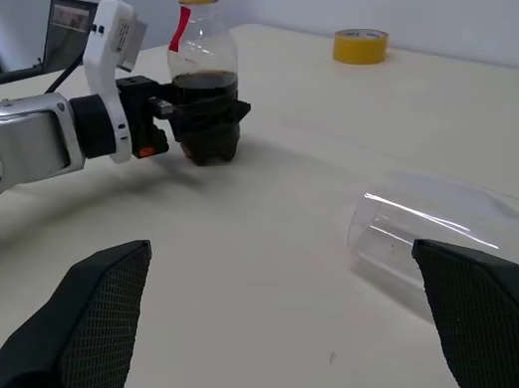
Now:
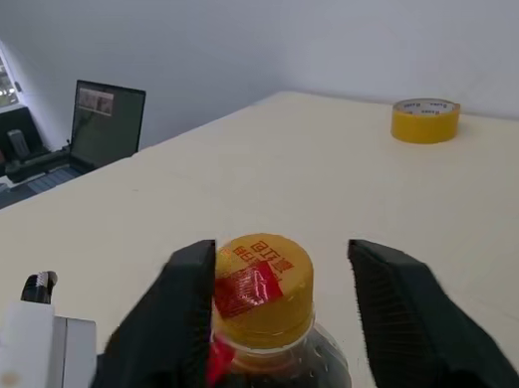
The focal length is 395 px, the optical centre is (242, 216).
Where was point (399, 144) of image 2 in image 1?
[338, 65]
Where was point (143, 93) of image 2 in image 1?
hidden
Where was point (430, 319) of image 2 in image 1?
on the gripper
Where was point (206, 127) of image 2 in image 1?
hidden
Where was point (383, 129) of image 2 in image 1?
[327, 54]
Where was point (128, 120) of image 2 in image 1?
hidden
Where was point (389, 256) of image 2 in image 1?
on the gripper
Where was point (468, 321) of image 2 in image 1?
on the gripper
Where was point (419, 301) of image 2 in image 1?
on the gripper
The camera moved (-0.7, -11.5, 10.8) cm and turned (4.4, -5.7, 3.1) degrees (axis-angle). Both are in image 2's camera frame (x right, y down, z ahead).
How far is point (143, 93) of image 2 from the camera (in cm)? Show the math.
Same point in image 1: hidden, so can't triangulate
Estimated depth ≈ 80.4 cm
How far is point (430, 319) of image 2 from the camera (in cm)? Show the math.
Same point in image 1: it moves with the camera, so can't triangulate
Estimated depth ≈ 6.6 cm
